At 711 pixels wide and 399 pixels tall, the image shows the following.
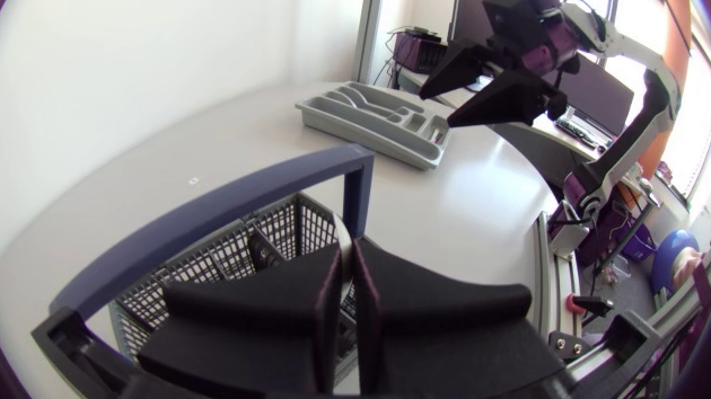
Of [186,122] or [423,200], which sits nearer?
[423,200]

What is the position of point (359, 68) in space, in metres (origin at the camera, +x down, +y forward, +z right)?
(-0.521, 0.924, 0.019)

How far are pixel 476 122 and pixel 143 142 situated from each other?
0.70 meters

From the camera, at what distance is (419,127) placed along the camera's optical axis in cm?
65.1

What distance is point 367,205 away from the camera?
0.643 feet

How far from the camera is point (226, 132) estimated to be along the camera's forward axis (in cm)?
54.4

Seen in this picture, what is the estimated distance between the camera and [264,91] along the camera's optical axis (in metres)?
0.77

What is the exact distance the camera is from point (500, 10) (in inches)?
6.17

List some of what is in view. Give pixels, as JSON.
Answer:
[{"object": "basket", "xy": [224, 260]}]

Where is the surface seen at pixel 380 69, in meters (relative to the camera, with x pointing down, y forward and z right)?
(-0.789, 1.410, 0.160)

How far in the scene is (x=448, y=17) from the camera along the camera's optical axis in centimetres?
160.4

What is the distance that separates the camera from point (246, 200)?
10.0 centimetres

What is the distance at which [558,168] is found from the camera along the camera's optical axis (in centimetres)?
175.7

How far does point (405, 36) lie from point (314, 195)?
4.039ft

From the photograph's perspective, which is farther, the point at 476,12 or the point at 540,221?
the point at 476,12

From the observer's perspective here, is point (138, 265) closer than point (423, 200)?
Yes

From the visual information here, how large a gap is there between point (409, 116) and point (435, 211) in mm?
302

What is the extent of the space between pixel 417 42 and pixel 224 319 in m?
1.43
